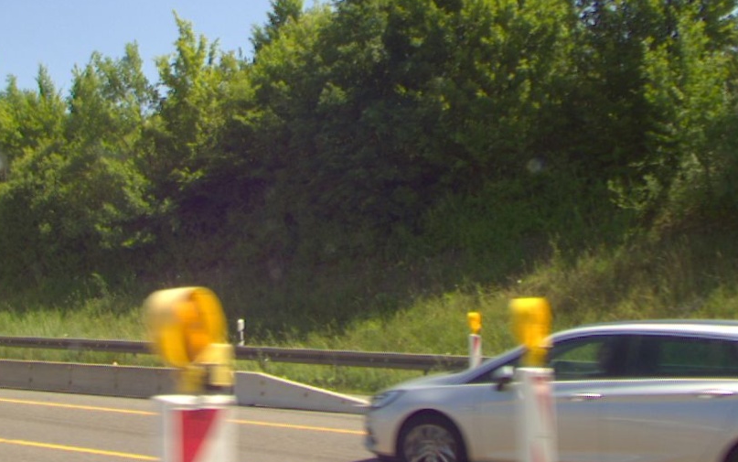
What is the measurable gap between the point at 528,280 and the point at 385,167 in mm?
5247

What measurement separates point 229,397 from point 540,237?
2300 cm

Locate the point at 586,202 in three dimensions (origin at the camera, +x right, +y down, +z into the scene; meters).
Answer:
(5.51, -0.66, 25.08)

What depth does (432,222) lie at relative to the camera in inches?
1036

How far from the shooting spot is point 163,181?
31691 millimetres

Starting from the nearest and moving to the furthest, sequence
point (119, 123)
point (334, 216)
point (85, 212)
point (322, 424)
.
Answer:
point (322, 424) < point (334, 216) < point (119, 123) < point (85, 212)

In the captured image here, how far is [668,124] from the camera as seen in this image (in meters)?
25.2

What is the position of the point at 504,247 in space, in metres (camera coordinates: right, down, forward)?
(3.41, 0.45, 24.61)

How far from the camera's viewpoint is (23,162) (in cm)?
3616

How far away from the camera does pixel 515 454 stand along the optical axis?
8.02m

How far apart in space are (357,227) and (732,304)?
10.4m

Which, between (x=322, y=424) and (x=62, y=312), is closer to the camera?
(x=322, y=424)

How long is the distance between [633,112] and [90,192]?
1852cm

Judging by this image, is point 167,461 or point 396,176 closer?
point 167,461

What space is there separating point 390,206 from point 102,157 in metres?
12.5

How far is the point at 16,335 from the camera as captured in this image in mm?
26635

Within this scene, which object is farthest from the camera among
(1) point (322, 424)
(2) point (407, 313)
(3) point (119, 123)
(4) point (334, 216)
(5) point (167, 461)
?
(3) point (119, 123)

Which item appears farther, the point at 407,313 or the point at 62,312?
the point at 62,312

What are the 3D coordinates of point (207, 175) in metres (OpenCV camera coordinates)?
(-5.66, -1.89, 31.07)

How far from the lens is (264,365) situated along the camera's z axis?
19322mm

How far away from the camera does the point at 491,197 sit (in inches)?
1023

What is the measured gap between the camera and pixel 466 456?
8.20m

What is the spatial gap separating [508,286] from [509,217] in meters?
2.82
